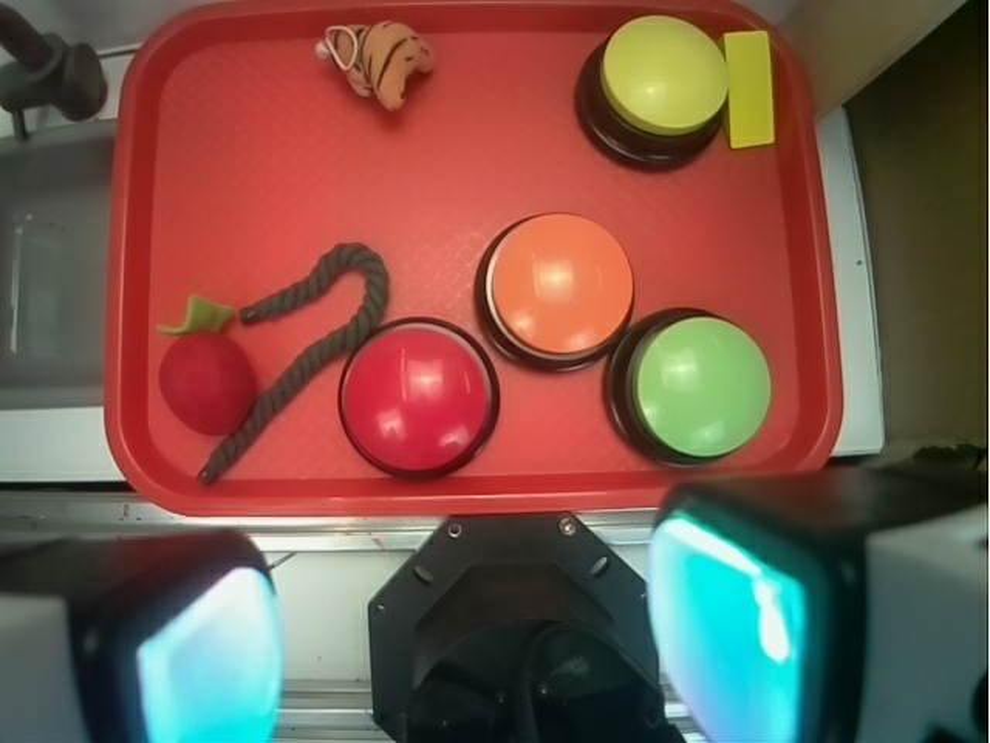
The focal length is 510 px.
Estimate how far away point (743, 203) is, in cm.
29.8
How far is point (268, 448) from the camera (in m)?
0.28
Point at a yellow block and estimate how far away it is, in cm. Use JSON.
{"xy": [749, 87], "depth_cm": 29.2}
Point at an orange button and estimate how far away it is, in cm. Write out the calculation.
Pixel: (557, 284)
Opposite edges: (559, 214), (559, 366)
Span in the image = 366 - 214 = 152 px
Actual span ~ 7.8 cm
Depth = focal length * actual span / span in the image = 510 * 7.8 / 152 = 26.2 cm
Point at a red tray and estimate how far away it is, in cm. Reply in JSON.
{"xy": [232, 188], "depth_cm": 28.8}
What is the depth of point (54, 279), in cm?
28.4
